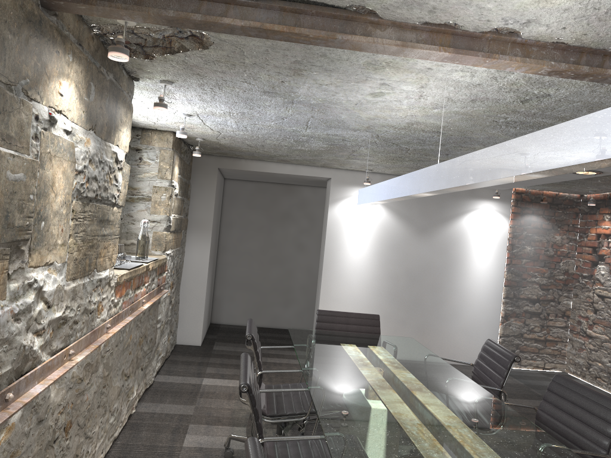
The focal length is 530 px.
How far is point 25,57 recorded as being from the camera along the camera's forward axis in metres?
1.59

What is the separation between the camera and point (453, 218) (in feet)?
20.4

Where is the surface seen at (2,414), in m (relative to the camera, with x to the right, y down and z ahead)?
(-0.89, 0.55, 1.55)

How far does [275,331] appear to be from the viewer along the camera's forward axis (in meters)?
7.19

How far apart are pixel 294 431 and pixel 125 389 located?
1.19 m

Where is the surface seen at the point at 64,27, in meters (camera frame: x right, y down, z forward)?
(-0.85, -0.71, 1.87)

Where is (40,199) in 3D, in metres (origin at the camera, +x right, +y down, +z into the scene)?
(-0.90, -0.10, 1.80)

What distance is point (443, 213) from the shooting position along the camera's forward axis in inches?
245

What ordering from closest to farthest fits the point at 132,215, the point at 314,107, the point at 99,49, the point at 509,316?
the point at 99,49
the point at 314,107
the point at 132,215
the point at 509,316

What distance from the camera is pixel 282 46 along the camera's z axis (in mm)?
2159

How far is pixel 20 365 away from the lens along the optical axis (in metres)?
1.75

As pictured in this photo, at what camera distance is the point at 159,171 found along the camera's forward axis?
4.53 metres

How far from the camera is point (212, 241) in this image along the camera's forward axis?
6127mm

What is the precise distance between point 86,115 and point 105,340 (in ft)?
3.54

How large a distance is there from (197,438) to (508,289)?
4.16 m

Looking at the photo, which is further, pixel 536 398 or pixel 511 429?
pixel 536 398

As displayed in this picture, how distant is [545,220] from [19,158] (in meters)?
5.18

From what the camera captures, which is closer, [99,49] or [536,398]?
[99,49]

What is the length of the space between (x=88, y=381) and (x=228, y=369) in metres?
2.66

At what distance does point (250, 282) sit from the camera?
735 centimetres

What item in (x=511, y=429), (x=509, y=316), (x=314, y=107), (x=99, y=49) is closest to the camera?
(x=511, y=429)

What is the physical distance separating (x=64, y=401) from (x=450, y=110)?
2.40 metres

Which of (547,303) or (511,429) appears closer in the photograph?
(511,429)
